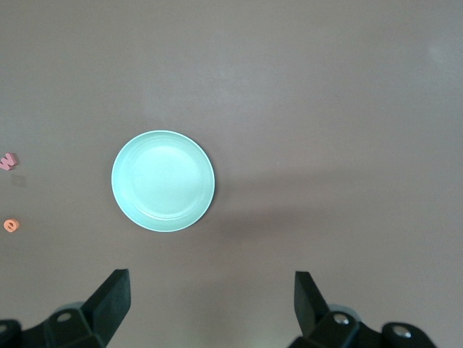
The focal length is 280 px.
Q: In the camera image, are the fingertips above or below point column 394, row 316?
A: above
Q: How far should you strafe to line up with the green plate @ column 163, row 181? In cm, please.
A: 12.5 centimeters left
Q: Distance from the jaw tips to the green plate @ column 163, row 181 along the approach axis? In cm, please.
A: 39.7 centimeters
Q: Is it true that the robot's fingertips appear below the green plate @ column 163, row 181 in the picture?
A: yes
